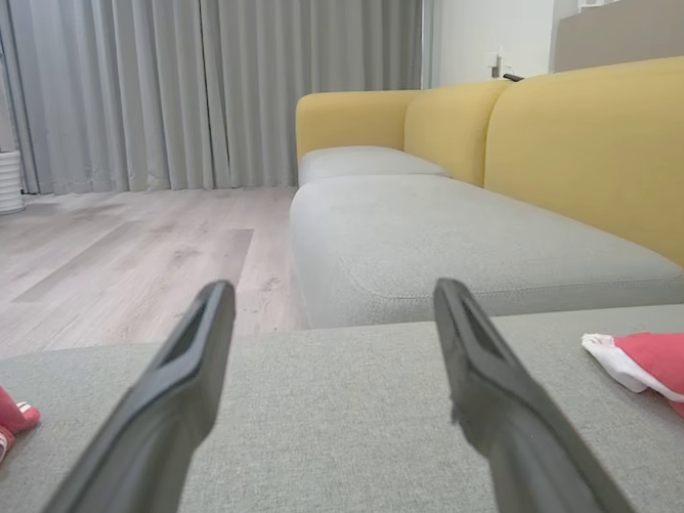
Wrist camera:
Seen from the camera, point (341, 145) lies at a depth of 9.7 feet.
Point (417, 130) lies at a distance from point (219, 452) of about 8.1 feet.
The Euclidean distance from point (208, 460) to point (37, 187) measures 13.1 feet.
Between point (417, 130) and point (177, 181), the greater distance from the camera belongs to point (177, 181).
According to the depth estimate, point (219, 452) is 1.0 feet from the camera.
